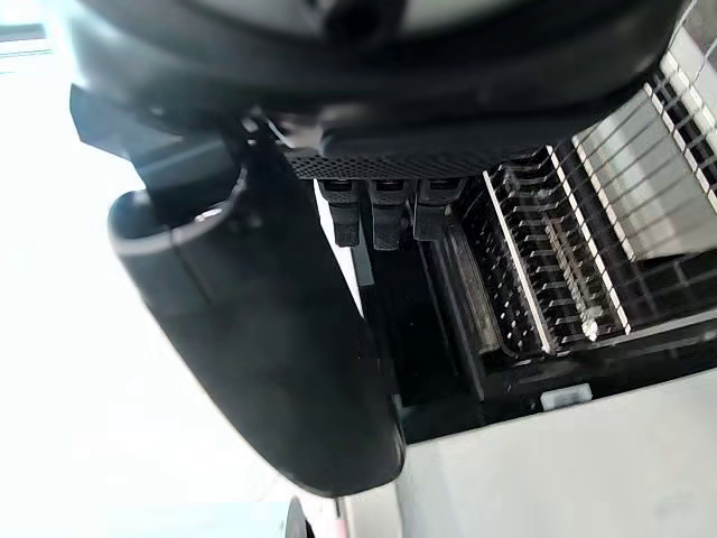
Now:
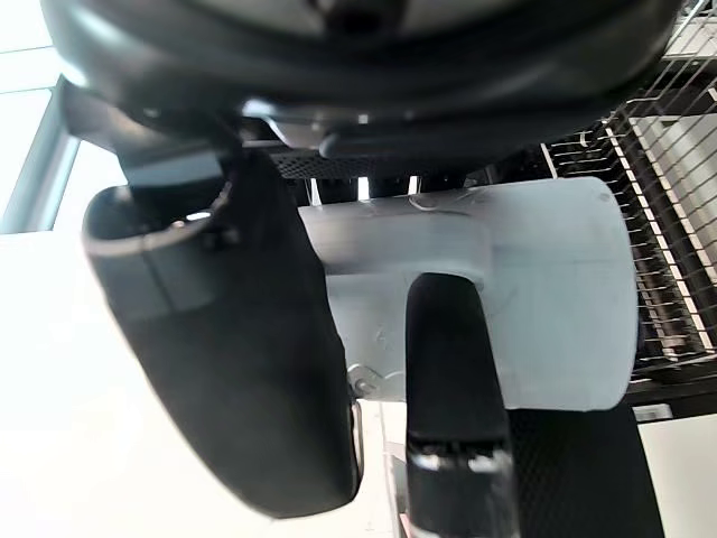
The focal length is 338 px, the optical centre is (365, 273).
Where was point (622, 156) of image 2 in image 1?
[560, 179]
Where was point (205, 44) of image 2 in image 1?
on the gripper
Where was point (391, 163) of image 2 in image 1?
on the gripper
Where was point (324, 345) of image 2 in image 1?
on the gripper
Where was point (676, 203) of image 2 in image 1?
[616, 224]
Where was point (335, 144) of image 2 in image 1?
on the gripper
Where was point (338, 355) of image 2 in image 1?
on the gripper
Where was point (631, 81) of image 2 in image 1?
on the gripper
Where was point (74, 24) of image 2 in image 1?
on the gripper
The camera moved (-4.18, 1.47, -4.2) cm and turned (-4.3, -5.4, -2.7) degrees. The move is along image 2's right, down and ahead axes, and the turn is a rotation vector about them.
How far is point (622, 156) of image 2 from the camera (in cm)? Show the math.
In image 1: (560, 179)
Lens distortion: small
Corrected for the turn = (560, 179) rotated by (4.3, 5.4, 2.7) degrees = (616, 155)
Shift in x = 616 - 622 = -6 px, too small to triangulate
Depth by eye ≈ 52.1 cm
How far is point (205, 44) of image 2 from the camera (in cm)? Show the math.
In image 1: it moves with the camera, so can't triangulate
Depth by eye ≈ 4.1 cm
